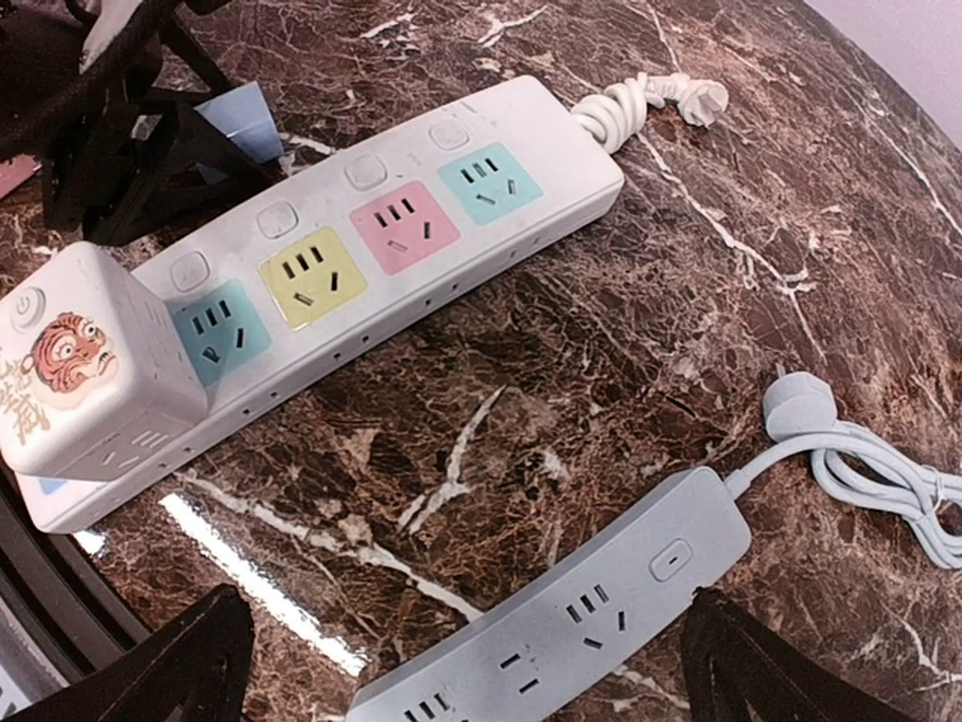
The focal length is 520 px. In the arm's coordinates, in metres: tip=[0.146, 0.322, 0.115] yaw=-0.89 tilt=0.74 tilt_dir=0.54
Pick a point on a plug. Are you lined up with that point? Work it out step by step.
Plug: pixel (800, 406)
Spot straight below the gripper: (437, 568)
Gap right in the picture ≈ 0.161 m
Gap up in the picture ≈ 0.060 m
Picture right, in the arm's axes = (cos(yaw), sin(yaw)) = (cos(-0.89), sin(-0.89)) = (0.629, -0.777)
Picture up, in the arm's axes = (-sin(yaw), cos(yaw)) = (0.777, 0.629)
Move = gap right * picture right + gap up * picture up = 0.161 * (0.629, -0.777) + 0.060 * (0.777, 0.629) = (0.148, -0.087) m
Target = tip + move = (0.146, 0.322) + (0.148, -0.087) = (0.294, 0.235) m
Distance to move = sqrt(0.148^2 + (-0.087)^2) = 0.172 m
Lined up (within 0.02 m)? 0.172 >= 0.02, so no
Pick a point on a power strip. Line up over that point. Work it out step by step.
Power strip: pixel (372, 239)
Spot straight below the gripper: (437, 568)
Gap right in the picture ≈ -0.029 m
Gap up in the picture ≈ 0.125 m
Picture right, in the arm's axes = (cos(yaw), sin(yaw)) = (cos(-0.89), sin(-0.89)) = (0.629, -0.777)
Picture up, in the arm's axes = (-sin(yaw), cos(yaw)) = (0.777, 0.629)
Move = gap right * picture right + gap up * picture up = -0.029 * (0.629, -0.777) + 0.125 * (0.777, 0.629) = (0.079, 0.101) m
Target = tip + move = (0.146, 0.322) + (0.079, 0.101) = (0.225, 0.423) m
Distance to move = sqrt(0.079^2 + 0.101^2) = 0.128 m
Already lined up (within 0.02 m)? 0.128 >= 0.02, so no
